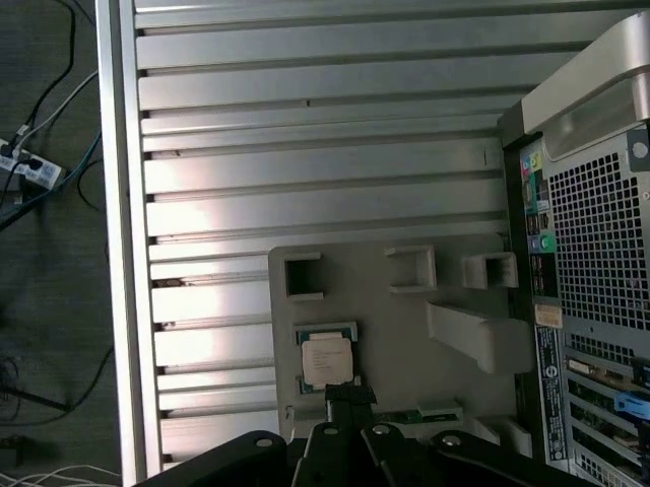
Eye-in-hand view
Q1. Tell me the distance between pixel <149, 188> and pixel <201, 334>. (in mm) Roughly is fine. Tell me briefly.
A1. That's roughly 143 mm.

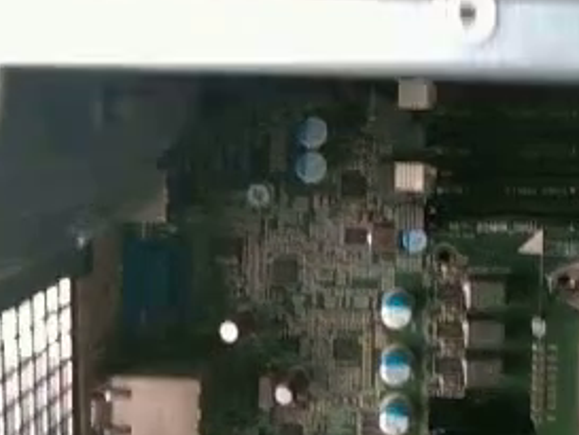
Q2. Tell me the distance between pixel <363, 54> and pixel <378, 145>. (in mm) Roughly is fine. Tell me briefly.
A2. That's roughly 153 mm.

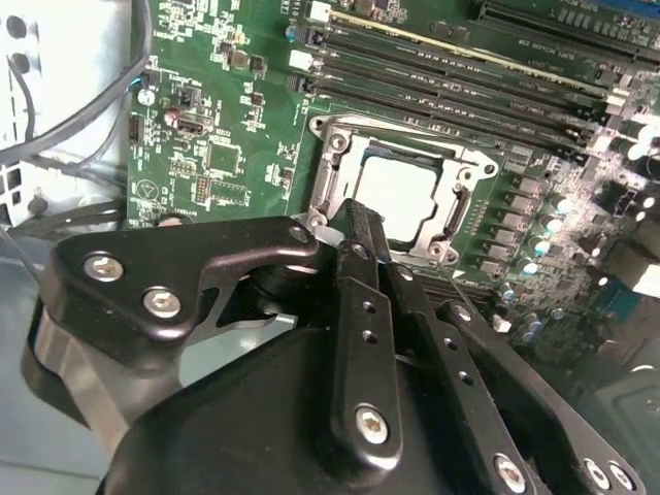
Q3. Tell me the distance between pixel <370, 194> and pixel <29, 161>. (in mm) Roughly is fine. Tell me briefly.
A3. That's roughly 194 mm.

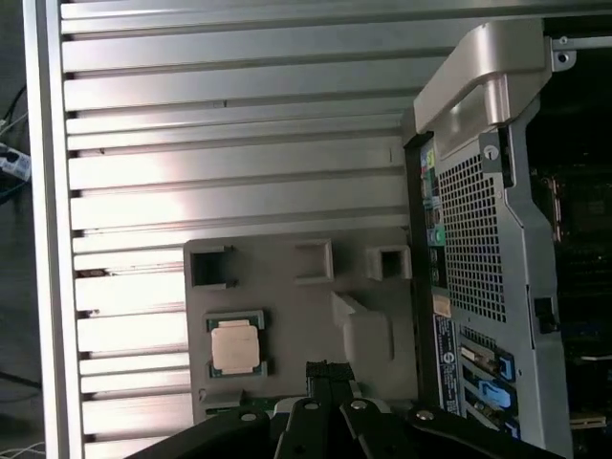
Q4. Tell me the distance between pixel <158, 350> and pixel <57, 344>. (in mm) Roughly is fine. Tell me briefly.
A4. That's roughly 98 mm.

